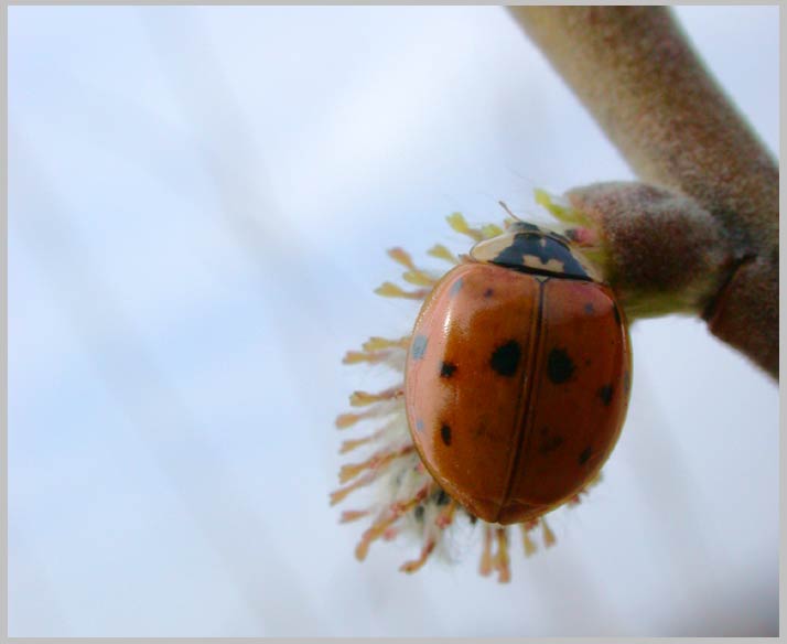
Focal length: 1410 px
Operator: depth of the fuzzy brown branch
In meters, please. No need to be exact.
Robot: 0.03 m.
